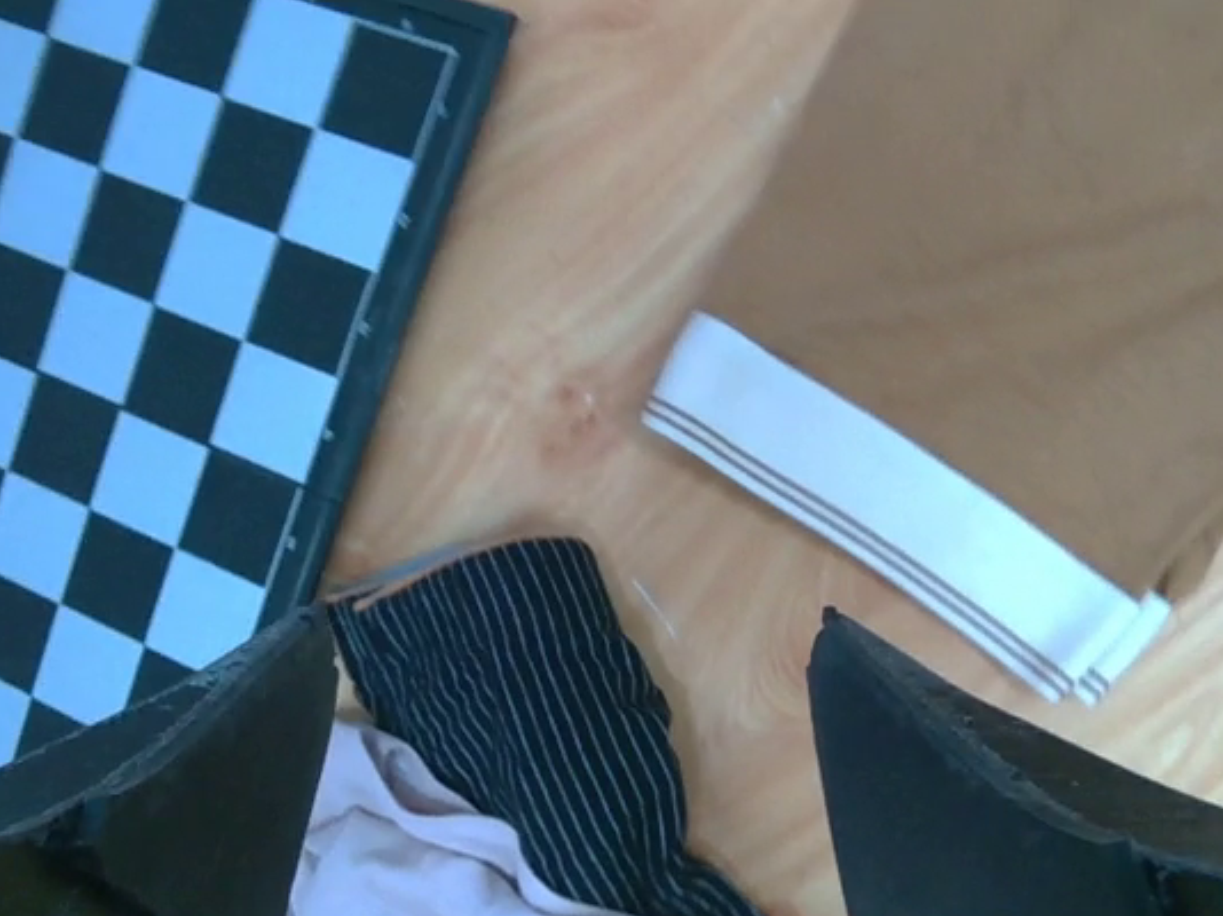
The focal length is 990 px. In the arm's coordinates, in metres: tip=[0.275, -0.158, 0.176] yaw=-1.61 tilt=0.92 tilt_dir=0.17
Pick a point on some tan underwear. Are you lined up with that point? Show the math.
Tan underwear: at (1146, 163)
Spot straight below the gripper: (710, 575)
Error right in the picture ≈ 0.122 m
Error up in the picture ≈ 0.120 m
Picture right, in the arm's axes = (cos(yaw), sin(yaw)) = (cos(-1.61), sin(-1.61)) = (-0.039, -0.999)
Picture up, in the arm's axes = (-sin(yaw), cos(yaw)) = (0.999, -0.039)
Move = error right * picture right + error up * picture up = 0.122 * (-0.039, -0.999) + 0.120 * (0.999, -0.039) = (0.115, -0.127) m
New position = tip + move = (0.275, -0.158) + (0.115, -0.127) = (0.390, -0.285) m
Length of the move = sqrt(0.115^2 + (-0.127)^2) = 0.171 m
Lined up (within 0.02 m)? 0.171 >= 0.02, so no
